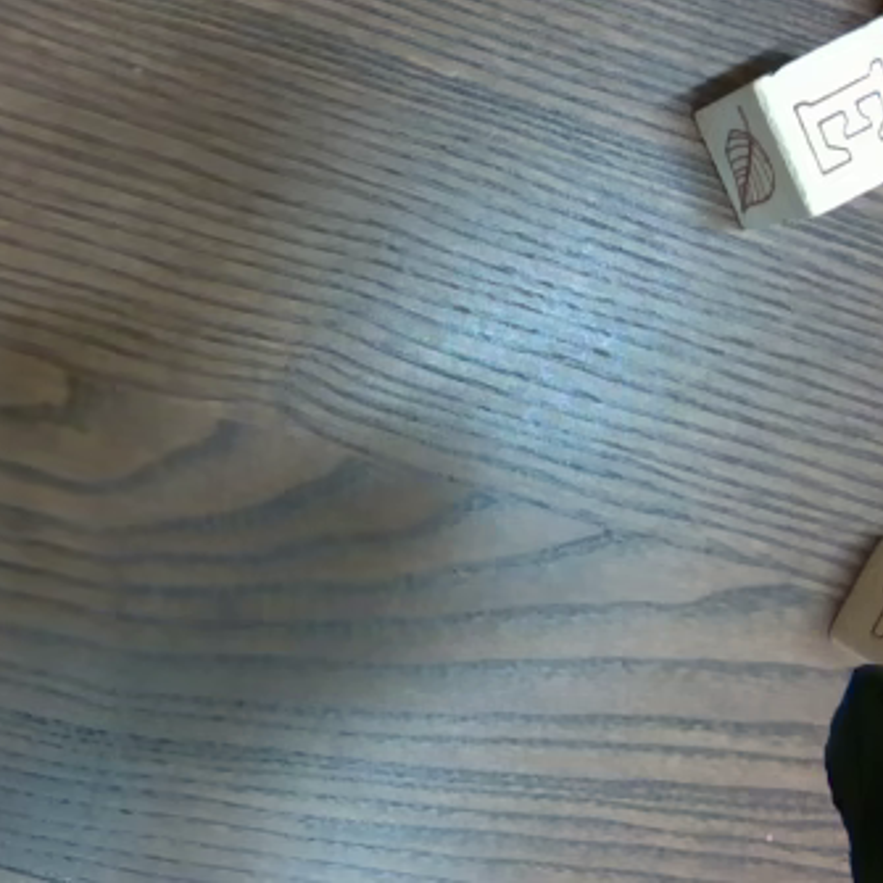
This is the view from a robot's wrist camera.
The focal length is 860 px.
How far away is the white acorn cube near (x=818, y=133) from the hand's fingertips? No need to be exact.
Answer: My estimate: 15 cm.
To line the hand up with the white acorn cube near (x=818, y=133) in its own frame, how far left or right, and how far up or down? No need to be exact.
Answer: Move the gripper 9 cm to the right and 5 cm up.
